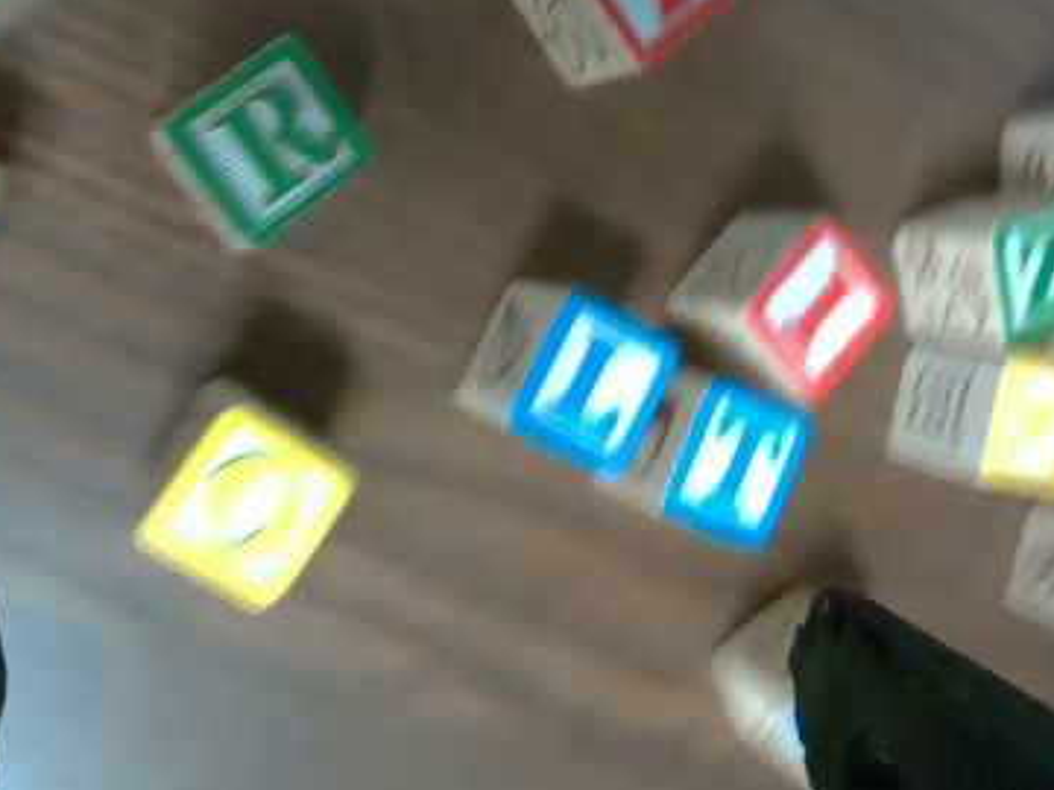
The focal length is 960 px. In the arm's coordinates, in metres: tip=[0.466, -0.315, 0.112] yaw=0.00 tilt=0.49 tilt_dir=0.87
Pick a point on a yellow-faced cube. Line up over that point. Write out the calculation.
Yellow-faced cube: pixel (244, 513)
Going straight down, the gripper lands at: (236, 455)
Gap right in the image ≈ 0.001 m
Gap up in the image ≈ -0.010 m
Image right, in the arm's axes = (cos(yaw), sin(yaw)) = (cos(0.00), sin(0.00)) = (1.000, 0.000)
Image up, in the arm's axes = (-sin(yaw), cos(yaw)) = (0.000, 1.000)
Move = gap right * image right + gap up * image up = 0.001 * (1.000, 0.000) + (-0.010) * (0.000, 1.000) = (0.001, -0.010) m
Target = tip + move = (0.466, -0.315) + (0.001, -0.010) = (0.467, -0.325) m
Length of the move = sqrt(0.001^2 + (-0.010)^2) = 0.010 m
Lined up already (within 0.02 m)? 0.010 < 0.02, so yes
